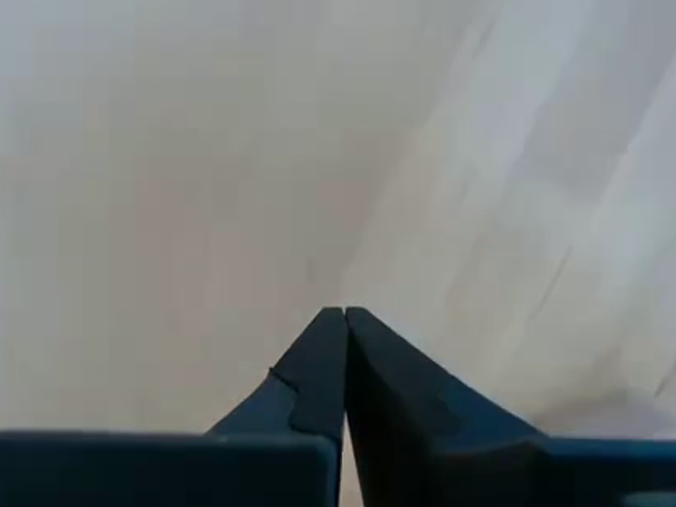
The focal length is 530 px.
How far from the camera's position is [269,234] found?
7.05 inches

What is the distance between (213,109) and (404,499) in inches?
5.14

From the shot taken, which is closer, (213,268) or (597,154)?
(213,268)

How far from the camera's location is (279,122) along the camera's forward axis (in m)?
0.171

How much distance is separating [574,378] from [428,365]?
201 mm

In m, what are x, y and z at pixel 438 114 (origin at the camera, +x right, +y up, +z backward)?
(0.036, 0.051, -0.192)

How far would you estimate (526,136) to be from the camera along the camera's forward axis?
0.685 ft

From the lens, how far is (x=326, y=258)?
18.9cm

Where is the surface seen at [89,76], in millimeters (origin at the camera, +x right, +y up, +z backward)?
(-72, 52, -146)

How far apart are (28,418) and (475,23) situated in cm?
20.3

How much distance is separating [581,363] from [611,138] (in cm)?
10.3

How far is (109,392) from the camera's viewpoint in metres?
0.171

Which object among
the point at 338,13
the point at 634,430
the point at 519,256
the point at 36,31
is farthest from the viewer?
the point at 634,430

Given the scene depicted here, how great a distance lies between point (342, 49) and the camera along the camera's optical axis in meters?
0.173

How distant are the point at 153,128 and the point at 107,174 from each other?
0.064 ft

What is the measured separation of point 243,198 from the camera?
17.2 cm

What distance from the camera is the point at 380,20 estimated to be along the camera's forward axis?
175mm

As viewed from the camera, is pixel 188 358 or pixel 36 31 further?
pixel 188 358

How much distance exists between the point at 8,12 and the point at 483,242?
0.179 meters

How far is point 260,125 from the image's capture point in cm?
16.9

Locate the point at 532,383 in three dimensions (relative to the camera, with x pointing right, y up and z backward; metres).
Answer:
(0.086, -0.058, -0.244)

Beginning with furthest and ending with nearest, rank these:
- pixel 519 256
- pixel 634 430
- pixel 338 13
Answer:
pixel 634 430 > pixel 519 256 > pixel 338 13

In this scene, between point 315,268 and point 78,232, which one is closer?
point 78,232
